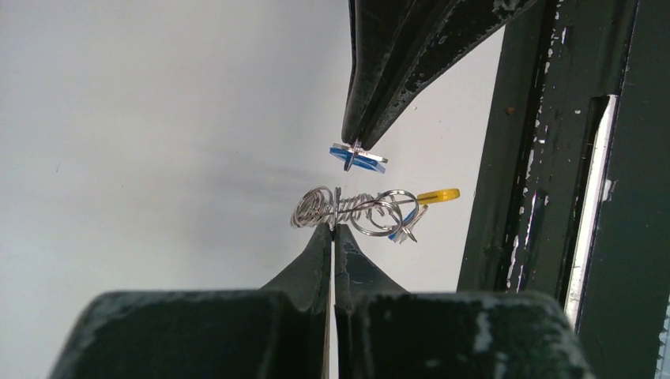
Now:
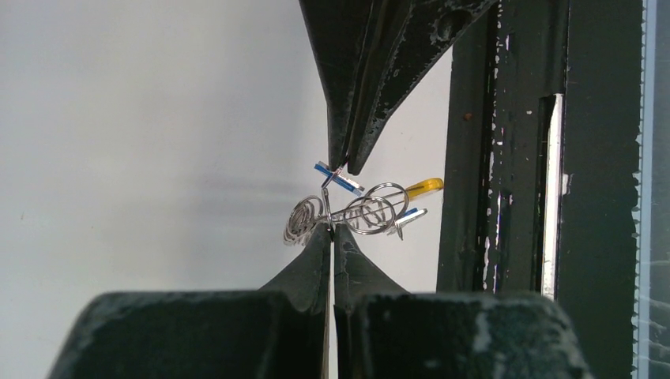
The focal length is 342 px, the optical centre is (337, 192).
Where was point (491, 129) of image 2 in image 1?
[535, 125]
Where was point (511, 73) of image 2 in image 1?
[564, 68]
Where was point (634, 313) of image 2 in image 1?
[664, 329]
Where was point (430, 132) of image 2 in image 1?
[470, 123]
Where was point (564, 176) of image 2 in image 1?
[607, 182]
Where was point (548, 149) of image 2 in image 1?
[593, 152]
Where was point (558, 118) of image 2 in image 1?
[609, 121]
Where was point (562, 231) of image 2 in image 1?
[597, 238]
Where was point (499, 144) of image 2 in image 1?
[541, 142]
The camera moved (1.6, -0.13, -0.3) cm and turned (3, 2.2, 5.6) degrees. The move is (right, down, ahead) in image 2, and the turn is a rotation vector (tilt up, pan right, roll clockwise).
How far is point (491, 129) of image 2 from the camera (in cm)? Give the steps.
In image 1: (535, 125)
Lens distortion: small
With the camera's turn undone = (535, 125) rotated by (-3, -2.2, -5.6) degrees = (510, 127)
Disparity in x = 510 − 491 = 19 px
Pixels from centre = 510 − 337 = 173 px
Depth = (focal length × move right − pixels from centre × move ahead) ÷ disparity = (342 × 1.6 − 173 × (-0.3)) ÷ 19 = (547.2 − (-51.9)) ÷ 19 = 599.1 ÷ 19 = 31.5 cm
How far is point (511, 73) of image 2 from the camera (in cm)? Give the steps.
In image 1: (564, 68)
Lens distortion: small
With the camera's turn undone = (564, 68) rotated by (-3, -2.2, -5.6) degrees = (530, 71)
Disparity in x = 530 − 511 = 19 px
Pixels from centre = 530 − 337 = 193 px
Depth = (focal length × move right − pixels from centre × move ahead) ÷ disparity = (342 × 1.6 − 193 × (-0.3)) ÷ 19 = (547.2 − (-57.9)) ÷ 19 = 605.1 ÷ 19 = 31.8 cm
